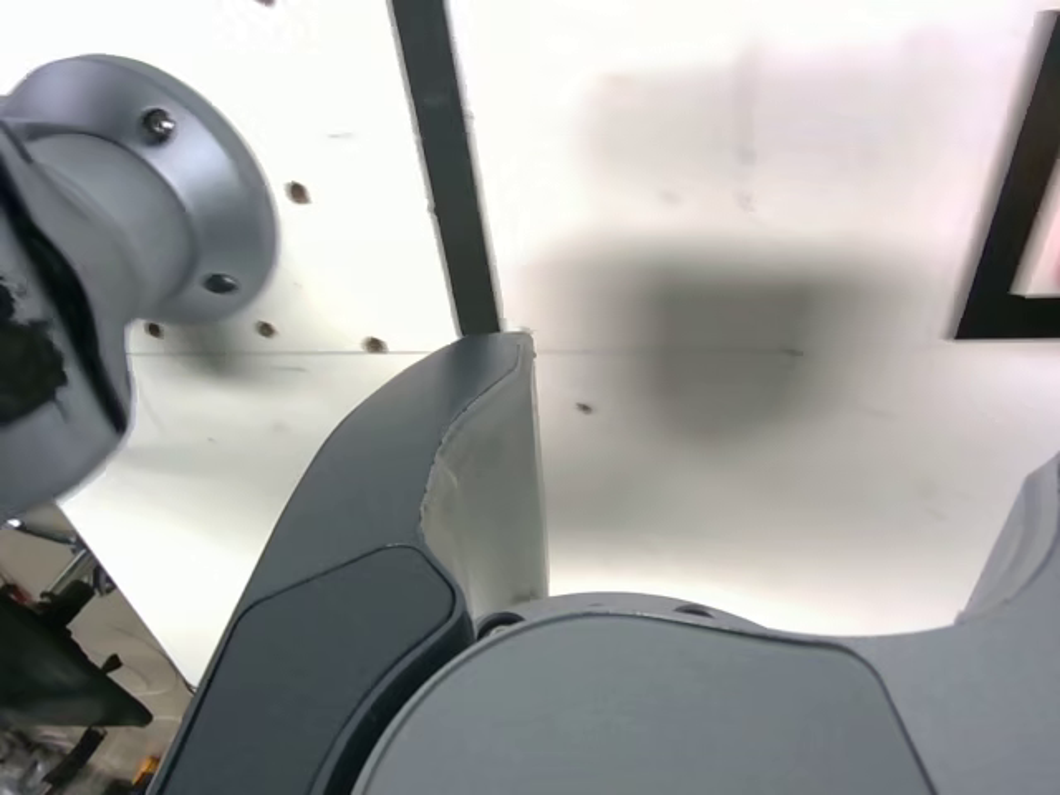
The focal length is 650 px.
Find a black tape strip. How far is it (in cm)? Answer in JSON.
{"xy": [449, 166], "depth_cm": 23.3}
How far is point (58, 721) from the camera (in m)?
1.321
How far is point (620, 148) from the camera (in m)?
0.219
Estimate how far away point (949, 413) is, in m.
0.257
